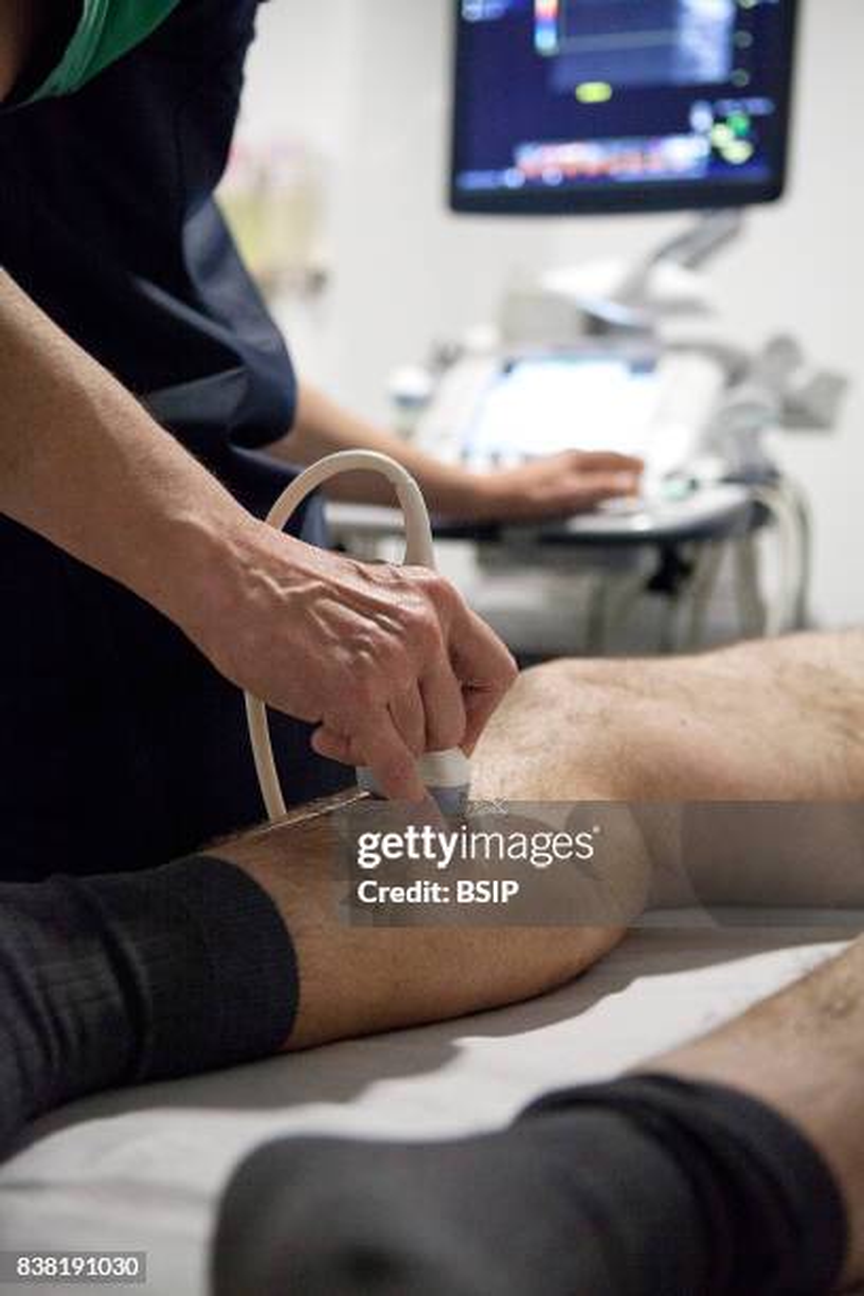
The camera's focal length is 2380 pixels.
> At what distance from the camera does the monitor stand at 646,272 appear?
The depth is 2.47m.
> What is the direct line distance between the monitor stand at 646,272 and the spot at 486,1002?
About 1.41m apart.
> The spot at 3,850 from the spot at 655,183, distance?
Roughly 1.21m in a straight line.
